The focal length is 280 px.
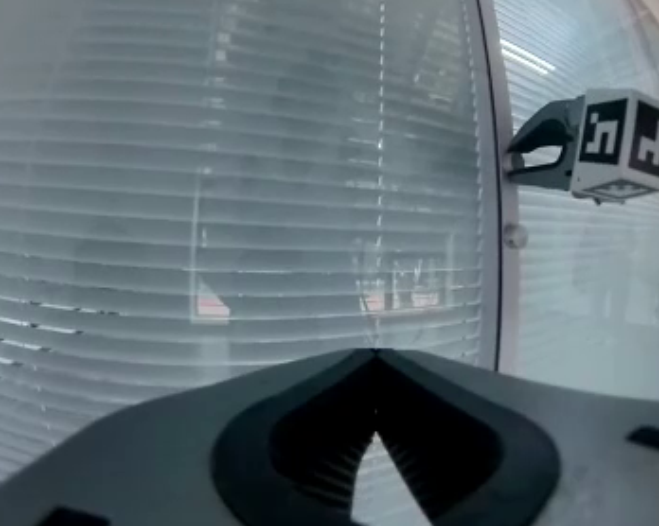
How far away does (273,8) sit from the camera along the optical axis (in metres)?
0.25

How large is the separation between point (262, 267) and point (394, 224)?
0.15 meters

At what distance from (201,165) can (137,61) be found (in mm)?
141

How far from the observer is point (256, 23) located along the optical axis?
9.94 inches

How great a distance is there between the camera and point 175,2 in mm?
227

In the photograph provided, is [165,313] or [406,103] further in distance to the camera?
[406,103]

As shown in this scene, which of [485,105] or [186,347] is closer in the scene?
[186,347]

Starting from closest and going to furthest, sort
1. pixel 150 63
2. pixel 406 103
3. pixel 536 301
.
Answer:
pixel 150 63 < pixel 406 103 < pixel 536 301

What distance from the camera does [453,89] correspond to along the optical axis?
31.8 centimetres

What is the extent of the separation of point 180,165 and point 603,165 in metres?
0.37

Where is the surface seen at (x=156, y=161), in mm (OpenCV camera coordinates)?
(-170, -91, 248)

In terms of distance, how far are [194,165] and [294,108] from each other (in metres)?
0.12

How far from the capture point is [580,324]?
42.1 cm

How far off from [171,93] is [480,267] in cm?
41.5

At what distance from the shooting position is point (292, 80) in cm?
27.0

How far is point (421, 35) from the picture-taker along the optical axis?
300mm

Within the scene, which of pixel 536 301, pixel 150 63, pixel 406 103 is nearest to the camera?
pixel 150 63

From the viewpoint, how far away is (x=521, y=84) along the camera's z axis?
1.155ft

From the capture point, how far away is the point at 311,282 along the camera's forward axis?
29.5 cm

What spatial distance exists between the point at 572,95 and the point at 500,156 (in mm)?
344

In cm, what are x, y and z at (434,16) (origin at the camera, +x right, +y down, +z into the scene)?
(14.7, -36.0, 30.2)

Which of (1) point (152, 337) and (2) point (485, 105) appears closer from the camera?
(1) point (152, 337)

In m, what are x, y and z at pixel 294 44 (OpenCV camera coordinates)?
(-0.047, -0.243, 0.265)
